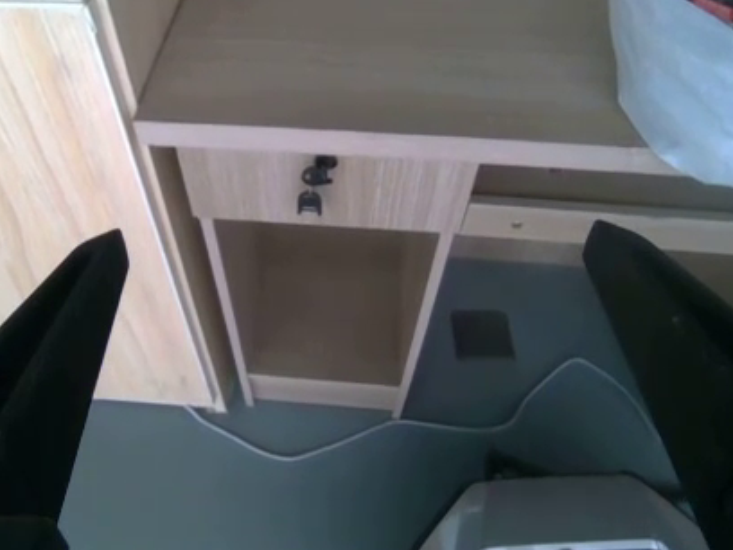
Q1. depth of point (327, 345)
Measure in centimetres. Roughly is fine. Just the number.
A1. 103

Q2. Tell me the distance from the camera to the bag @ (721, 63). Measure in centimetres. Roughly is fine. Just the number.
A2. 46

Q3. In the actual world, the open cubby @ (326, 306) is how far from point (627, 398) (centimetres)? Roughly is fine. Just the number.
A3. 59

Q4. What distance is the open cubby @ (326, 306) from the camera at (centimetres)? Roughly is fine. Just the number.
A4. 107

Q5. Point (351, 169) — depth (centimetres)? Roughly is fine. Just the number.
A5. 57

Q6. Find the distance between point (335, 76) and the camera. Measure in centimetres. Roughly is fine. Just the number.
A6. 56

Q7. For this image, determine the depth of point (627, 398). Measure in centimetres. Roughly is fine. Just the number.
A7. 116

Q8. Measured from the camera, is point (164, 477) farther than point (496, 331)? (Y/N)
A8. N

